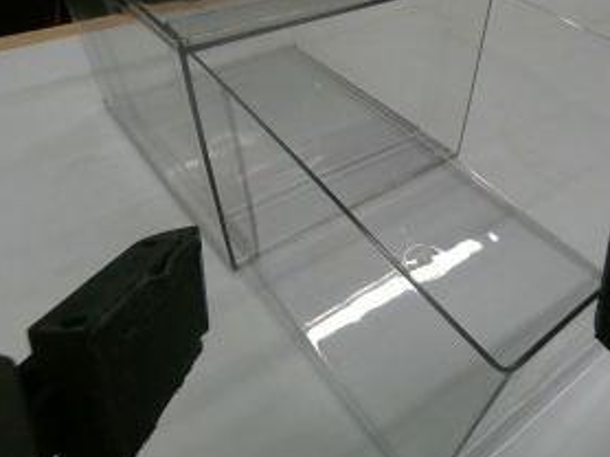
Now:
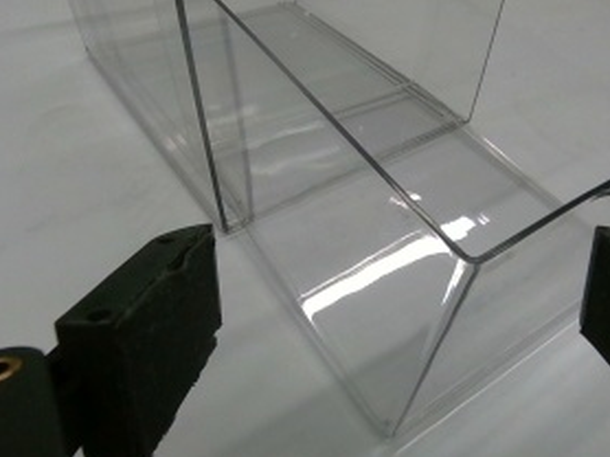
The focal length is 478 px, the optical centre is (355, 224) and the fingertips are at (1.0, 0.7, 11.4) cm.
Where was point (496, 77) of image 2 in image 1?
[482, 108]
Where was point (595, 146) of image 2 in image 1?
[577, 174]
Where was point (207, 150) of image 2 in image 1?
[213, 189]
